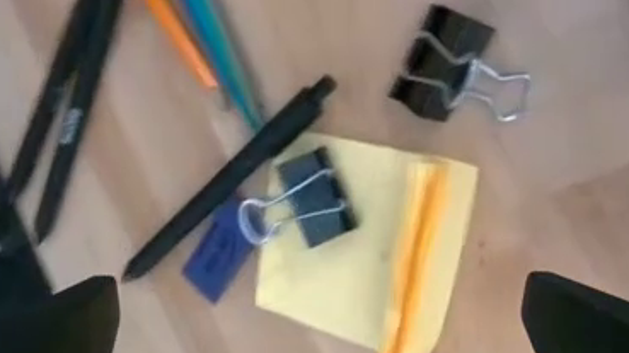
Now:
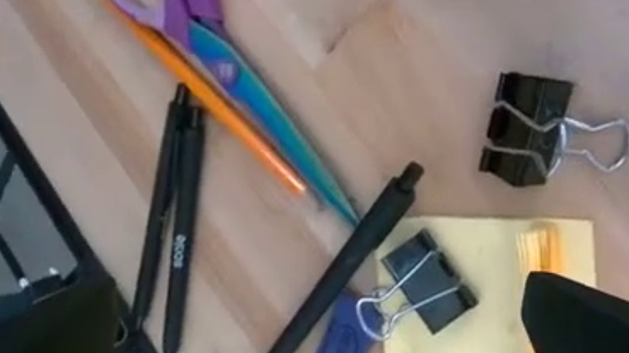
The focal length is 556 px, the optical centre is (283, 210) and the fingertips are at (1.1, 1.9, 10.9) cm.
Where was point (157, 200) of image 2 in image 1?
[57, 68]
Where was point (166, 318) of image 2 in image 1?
[43, 195]
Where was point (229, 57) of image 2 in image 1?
out of view
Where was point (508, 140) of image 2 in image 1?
[423, 72]
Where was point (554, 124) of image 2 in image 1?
[467, 58]
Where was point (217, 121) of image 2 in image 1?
out of view
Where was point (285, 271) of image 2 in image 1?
[177, 166]
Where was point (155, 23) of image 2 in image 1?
out of view
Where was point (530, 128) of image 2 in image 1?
[446, 61]
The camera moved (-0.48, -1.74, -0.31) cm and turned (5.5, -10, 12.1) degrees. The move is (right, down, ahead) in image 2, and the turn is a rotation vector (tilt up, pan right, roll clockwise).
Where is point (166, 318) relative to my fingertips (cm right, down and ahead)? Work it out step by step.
In image 1: (43, 195)
Lens distortion: small
With the camera's turn undone = (43, 195) rotated by (-5.5, 10, -12.1) degrees = (157, 286)
Parallax in y = 286 − 318 = -32 px
Pixels from centre = 286 − 210 = 76 px
Depth = (focal length × move down − pixels from centre × move ahead) ÷ parallax = (556 × (-1.74) − 76 × (-0.31)) ÷ (-32) = (-967.44 − (-23.56)) ÷ (-32) = -943.88 ÷ (-32) = 29.5 cm
Right of the camera = (x − centre x) × depth ÷ focal length = (166 − 283) × 29.5 ÷ 556 = -6.2 cm
Down from the camera = (y − centre y) × depth ÷ focal length = (318 − 210) × 29.5 ÷ 556 = 5.7 cm
From the fingertips = (right, down, depth) − fingertips = (-6.2, 5.7, 29.5) − (1.1, 1.9, 10.9) = (-7.3, 3.8, 18.6) cm
Would the fingertips close on that exact spot? no
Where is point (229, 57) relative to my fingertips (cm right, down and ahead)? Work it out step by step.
In image 1: out of view, so can't triangulate
Depth ≈ 23.4 cm
Right of the camera = (x − centre x) × depth ÷ focal length = (229 − 283) × 23.4 ÷ 556 = -2.3 cm
Down from the camera = (y − centre y) × depth ÷ focal length = (57 − 210) × 23.4 ÷ 556 = -6.4 cm
From the fingertips = (right, down, depth) − fingertips = (-2.3, -6.4, 23.4) − (1.1, 1.9, 10.9) = (-3.4, -8.3, 12.5) cm
Would the fingertips close on that exact spot? no
